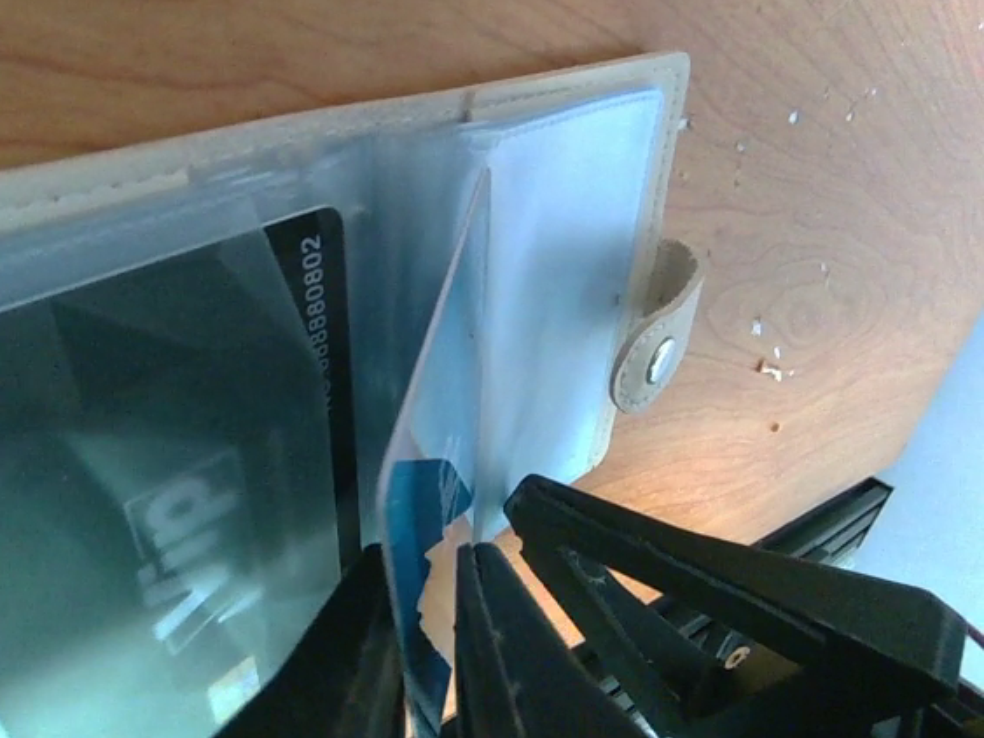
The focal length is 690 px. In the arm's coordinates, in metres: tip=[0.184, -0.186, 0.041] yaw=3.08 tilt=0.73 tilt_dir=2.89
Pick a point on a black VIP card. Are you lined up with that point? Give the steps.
Black VIP card: pixel (306, 243)
Where the gripper would land, going straight down: (321, 483)
Error right in the picture ≈ 0.002 m
Error up in the picture ≈ 0.042 m
Picture right, in the arm's axes = (cos(yaw), sin(yaw)) = (cos(3.08), sin(3.08)) = (-0.998, 0.062)
Picture up, in the arm's axes = (-sin(yaw), cos(yaw)) = (-0.062, -0.998)
Move = error right × picture right + error up × picture up = 0.002 × (-0.998, 0.062) + 0.042 × (-0.062, -0.998) = (-0.005, -0.042) m
New position = tip + move = (0.184, -0.186) + (-0.005, -0.042) = (0.179, -0.228) m
Distance to move = √((-0.005)² + (-0.042)²) = 0.042 m
Lined up (within 0.02 m)? 0.042 ≥ 0.02, so no
